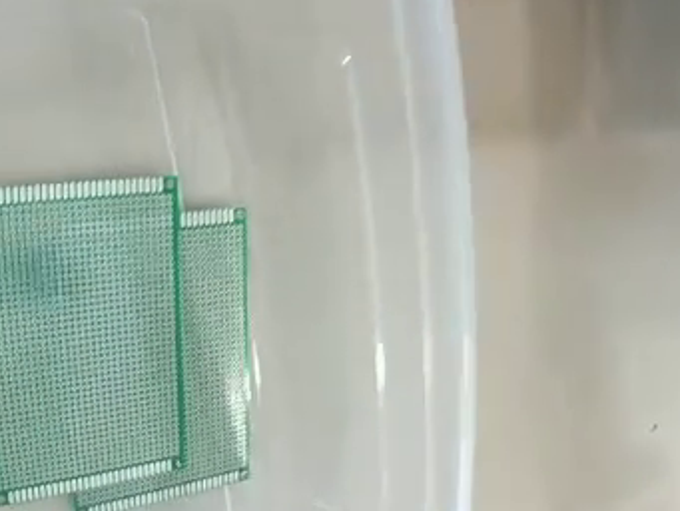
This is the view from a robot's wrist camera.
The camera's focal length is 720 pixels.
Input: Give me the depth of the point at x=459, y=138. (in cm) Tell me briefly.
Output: It's 20.9cm away.
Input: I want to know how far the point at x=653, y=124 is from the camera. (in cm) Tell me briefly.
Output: 47.1cm.
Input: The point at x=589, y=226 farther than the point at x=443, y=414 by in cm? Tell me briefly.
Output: 19.9cm more distance.
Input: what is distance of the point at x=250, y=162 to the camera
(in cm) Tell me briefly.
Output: It's 28.4cm away.
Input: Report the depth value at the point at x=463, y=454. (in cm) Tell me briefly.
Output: The point at x=463, y=454 sits about 23.9cm away.
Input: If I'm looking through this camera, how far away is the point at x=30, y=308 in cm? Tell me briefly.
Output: I'd say 23.8cm.
